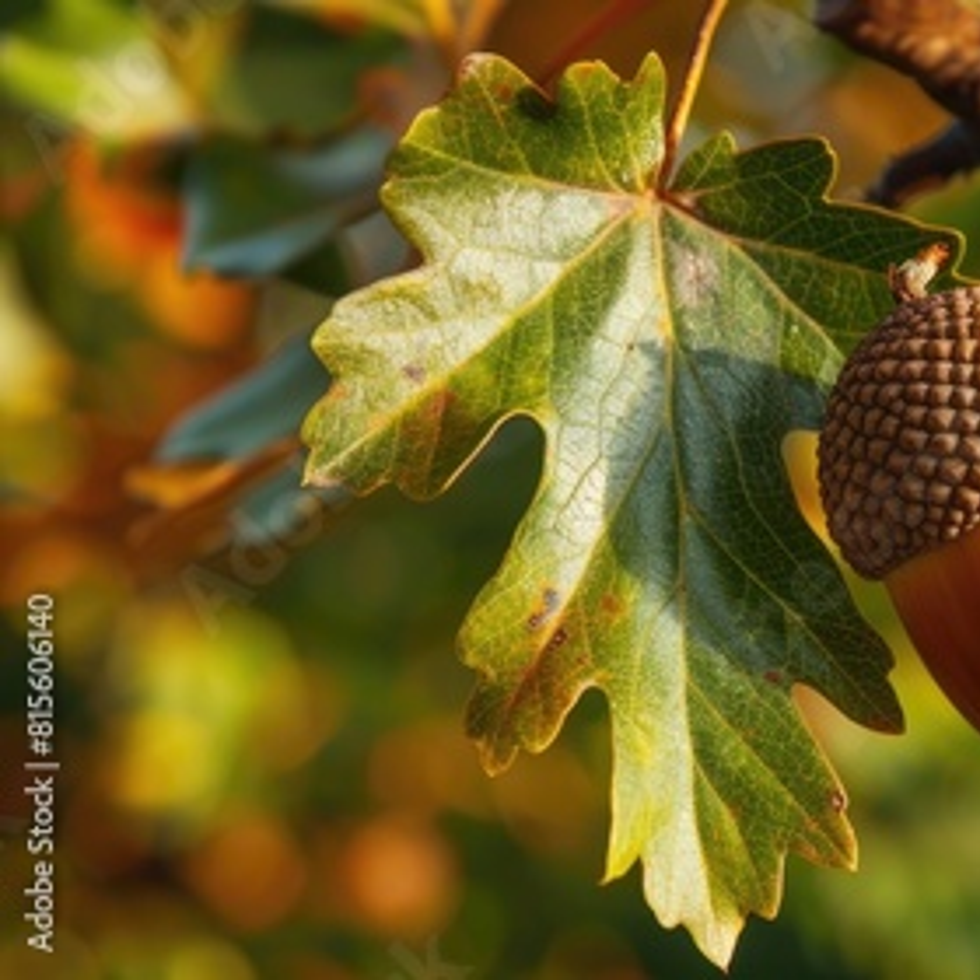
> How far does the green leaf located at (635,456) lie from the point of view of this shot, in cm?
19.8
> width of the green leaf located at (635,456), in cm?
3.7
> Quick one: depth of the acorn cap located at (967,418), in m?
0.197
